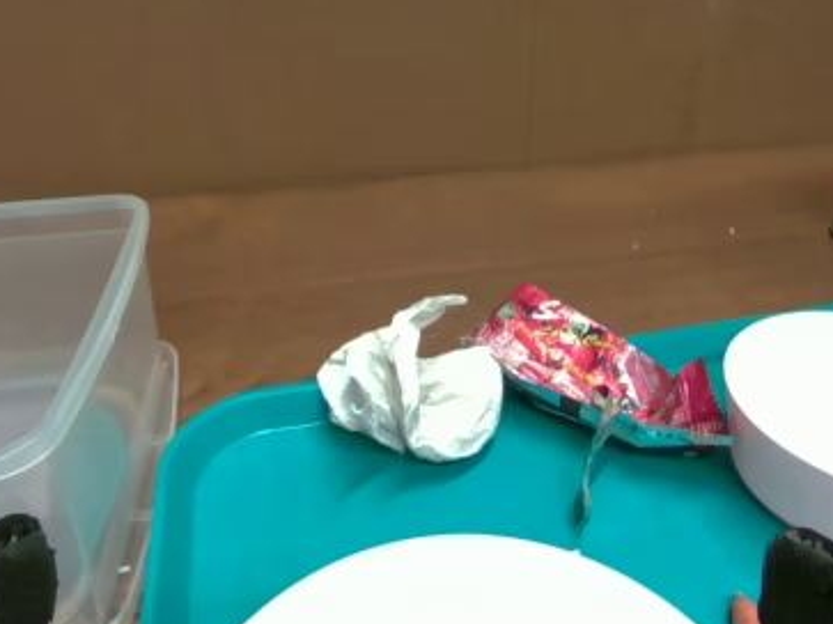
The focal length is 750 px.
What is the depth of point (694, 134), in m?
0.643
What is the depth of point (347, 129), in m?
0.600
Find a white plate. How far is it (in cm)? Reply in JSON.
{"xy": [462, 620], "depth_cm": 26.2}
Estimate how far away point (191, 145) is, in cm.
59.1
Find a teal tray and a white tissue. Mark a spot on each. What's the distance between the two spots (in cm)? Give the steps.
Teal tray: pixel (287, 494), depth ≈ 32.6 cm
White tissue: pixel (421, 404), depth ≈ 32.7 cm
Offset in the image plane ≈ 7.0 cm
Depth offset = 32.7 - 32.6 = 0.1 cm
Distance = √(offset in the image plane² + depth offset²) = √(7.0² + 0.1²) = 7.0 cm
